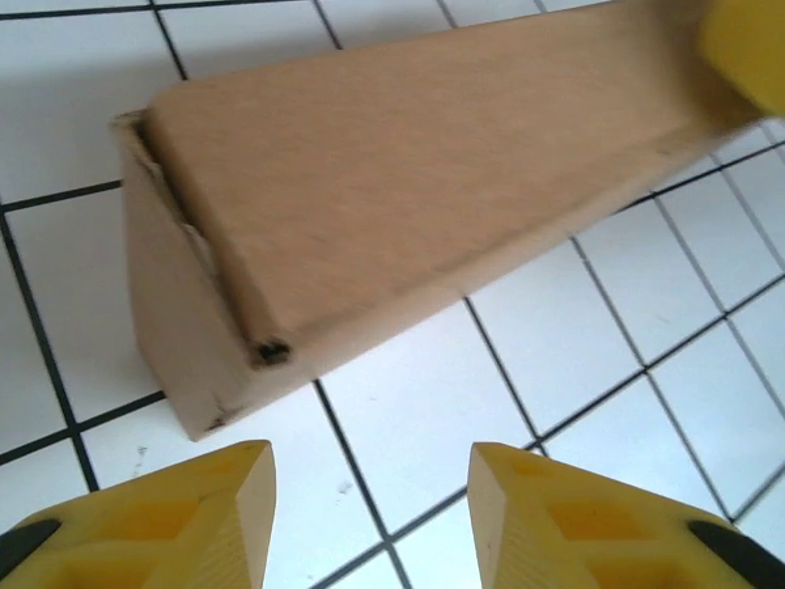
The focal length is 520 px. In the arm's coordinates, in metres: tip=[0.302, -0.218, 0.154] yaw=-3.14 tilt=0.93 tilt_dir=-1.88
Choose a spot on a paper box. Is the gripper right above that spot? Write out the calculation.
Paper box: at (406, 183)
Going straight down, the gripper lands at: (238, 484)
Gap right in the image: about 0.001 m
Gap up in the image: about 0.052 m
Image right, in the arm's axes = (cos(yaw), sin(yaw)) = (cos(-3.14), sin(-3.14)) = (-1.000, -0.002)
Image up, in the arm's axes = (-sin(yaw), cos(yaw)) = (0.002, -1.000)
Move = gap right * image right + gap up * image up = 0.001 * (-1.000, -0.002) + 0.052 * (0.002, -1.000) = (-0.001, -0.052) m
Goal = tip + move = (0.302, -0.218) + (-0.001, -0.052) = (0.301, -0.270) m
Distance to move = sqrt((-0.001)^2 + (-0.052)^2) = 0.052 m
Lined up (within 0.02 m)? 0.052 >= 0.02, so no
